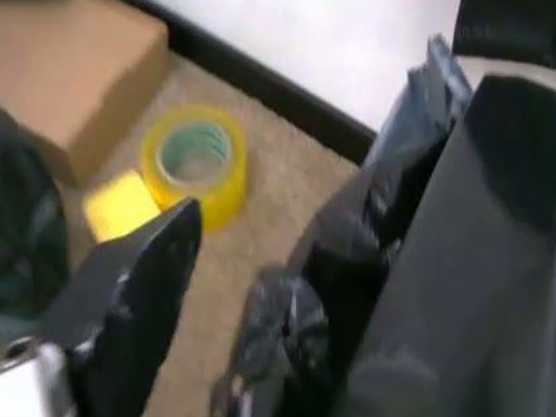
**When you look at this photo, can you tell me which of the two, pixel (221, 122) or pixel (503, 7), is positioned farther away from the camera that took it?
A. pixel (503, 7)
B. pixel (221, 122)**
B

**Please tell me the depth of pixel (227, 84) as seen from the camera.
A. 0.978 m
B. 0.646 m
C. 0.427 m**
B

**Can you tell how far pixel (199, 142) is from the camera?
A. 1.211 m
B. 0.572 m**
B

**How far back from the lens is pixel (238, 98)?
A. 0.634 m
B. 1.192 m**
A

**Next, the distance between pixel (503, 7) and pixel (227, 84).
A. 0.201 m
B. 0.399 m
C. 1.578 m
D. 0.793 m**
B

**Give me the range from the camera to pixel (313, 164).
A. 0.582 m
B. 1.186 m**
A

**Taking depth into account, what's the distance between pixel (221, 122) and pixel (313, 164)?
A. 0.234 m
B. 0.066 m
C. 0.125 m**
C

